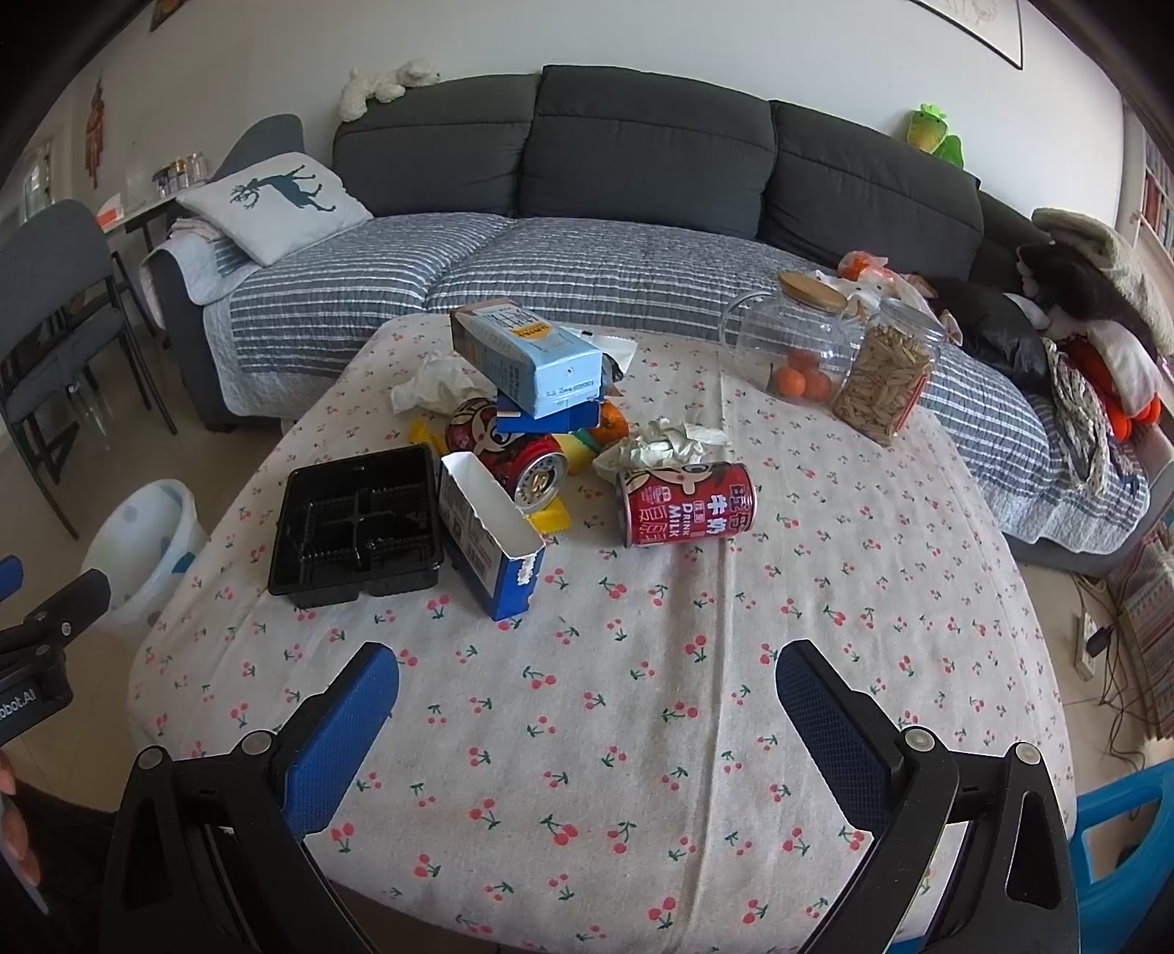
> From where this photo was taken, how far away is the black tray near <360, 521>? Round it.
Somewhere near 27 cm.
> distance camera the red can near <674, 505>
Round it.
That's 28 cm.
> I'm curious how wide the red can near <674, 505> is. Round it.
Probably around 5 cm.
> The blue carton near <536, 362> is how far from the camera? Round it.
Roughly 24 cm from the viewpoint.
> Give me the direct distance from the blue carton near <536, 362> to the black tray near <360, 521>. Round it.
Looks like 15 cm.
